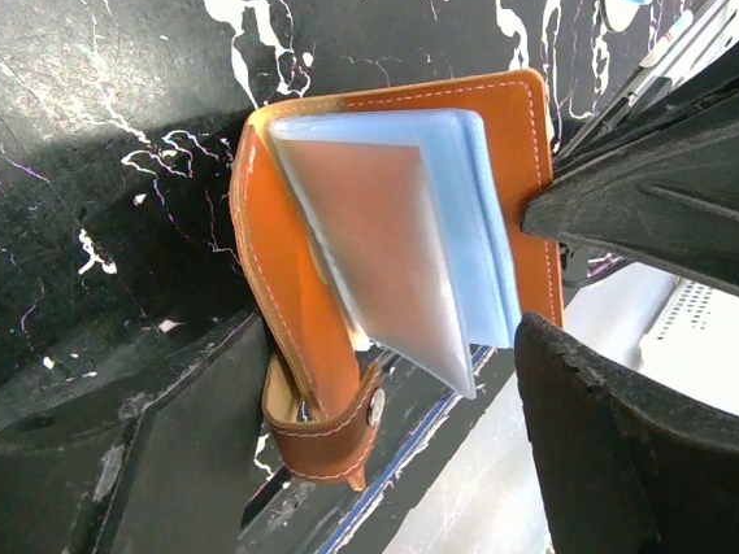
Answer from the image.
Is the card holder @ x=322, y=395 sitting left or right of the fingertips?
Left.
